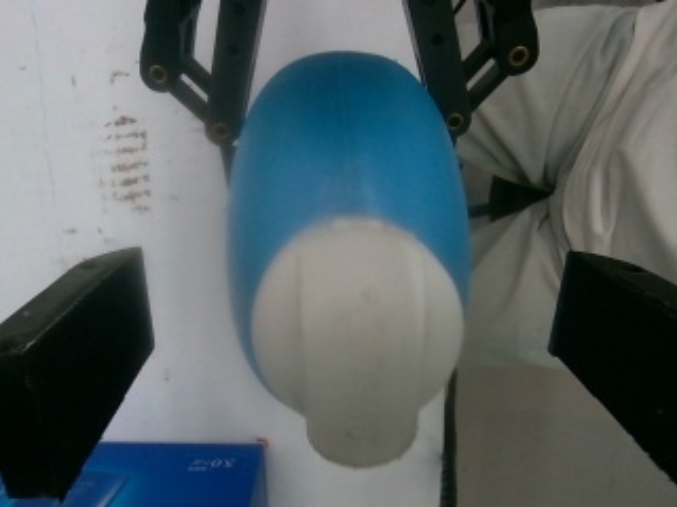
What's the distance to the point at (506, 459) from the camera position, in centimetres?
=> 111.4
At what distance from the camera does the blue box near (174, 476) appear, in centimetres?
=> 32.3
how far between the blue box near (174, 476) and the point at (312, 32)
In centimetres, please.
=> 33.5
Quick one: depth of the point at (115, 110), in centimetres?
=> 33.0
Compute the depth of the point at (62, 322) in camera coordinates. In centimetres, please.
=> 6.7
